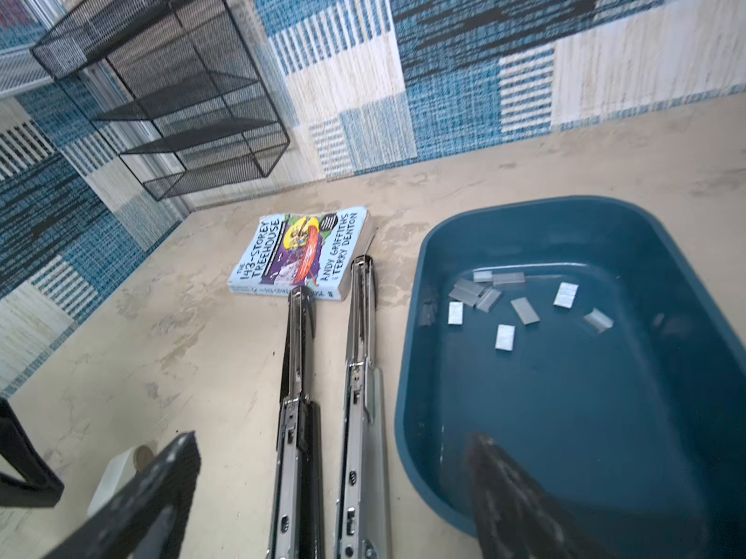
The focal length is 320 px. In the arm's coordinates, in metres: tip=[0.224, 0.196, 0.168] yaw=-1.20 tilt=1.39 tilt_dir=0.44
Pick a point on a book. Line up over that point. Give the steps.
Book: at (304, 249)
Going straight down, the gripper lands: below the image
Offset right in the image: about -0.083 m
Offset up in the image: about 0.330 m
Image right, in the arm's axes = (cos(yaw), sin(yaw)) = (cos(-1.20), sin(-1.20)) = (0.362, -0.932)
Image up, in the arm's axes = (-sin(yaw), cos(yaw)) = (0.932, 0.362)
Move = offset right * image right + offset up * image up = -0.083 * (0.362, -0.932) + 0.330 * (0.932, 0.362) = (0.278, 0.197) m
New position = tip + move = (0.224, 0.196) + (0.278, 0.197) = (0.502, 0.393) m
Distance to move = sqrt(0.278^2 + 0.197^2) = 0.341 m
Lined up before moving (within 0.02 m)? 0.341 >= 0.02, so no
